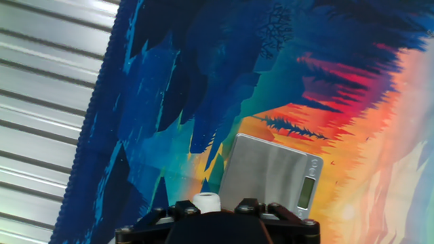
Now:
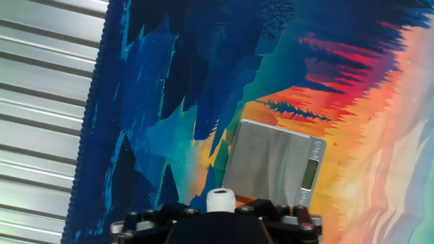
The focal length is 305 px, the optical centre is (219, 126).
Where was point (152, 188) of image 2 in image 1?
[143, 201]
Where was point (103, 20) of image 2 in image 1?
[109, 34]
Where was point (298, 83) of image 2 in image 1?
[295, 101]
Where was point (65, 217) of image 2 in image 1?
[53, 226]
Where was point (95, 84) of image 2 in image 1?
[97, 94]
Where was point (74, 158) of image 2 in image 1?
[69, 167]
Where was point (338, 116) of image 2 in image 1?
[335, 135]
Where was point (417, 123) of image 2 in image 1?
[415, 144]
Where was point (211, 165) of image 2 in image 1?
[206, 180]
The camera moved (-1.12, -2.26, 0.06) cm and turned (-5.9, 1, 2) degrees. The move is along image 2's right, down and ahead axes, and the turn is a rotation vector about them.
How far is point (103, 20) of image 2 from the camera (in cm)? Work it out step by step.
In image 1: (109, 34)
Lens distortion: small
With the camera's turn undone = (109, 34) rotated by (5.9, -1, -2) degrees = (95, 2)
Parallax in y = 2 − 20 = -18 px
Pixels from centre = 2 − 126 = -124 px
Depth = (focal length × move down − pixels from centre × move ahead) / parallax = (305 × (-2.26) − (-124) × 0.06) / (-18) = (-689.3 − (-7.44)) / (-18) = -681.86 / (-18) = 37.9 cm
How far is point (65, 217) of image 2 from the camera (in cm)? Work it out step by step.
In image 1: (53, 226)
Lens distortion: small
With the camera's turn undone = (53, 226) rotated by (5.9, -1, -2) degrees = (54, 199)
Parallax in y = 199 − 217 = -18 px
Pixels from centre = 199 − 126 = 73 px
Depth = (focal length × move down − pixels from centre × move ahead) / parallax = (305 × (-2.26) − 73 × 0.06) / (-18) = (-689.3 − 4.38) / (-18) = -693.68 / (-18) = 38.5 cm
